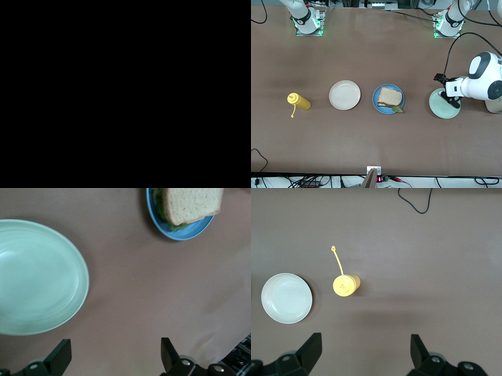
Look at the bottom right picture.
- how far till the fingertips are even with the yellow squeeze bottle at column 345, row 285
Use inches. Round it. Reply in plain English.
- Along where the gripper points, the separation between its tips and the yellow squeeze bottle at column 345, row 285 is 10 in.
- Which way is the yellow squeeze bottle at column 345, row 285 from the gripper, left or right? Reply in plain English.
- From the hand's current position, the yellow squeeze bottle at column 345, row 285 is to the left.
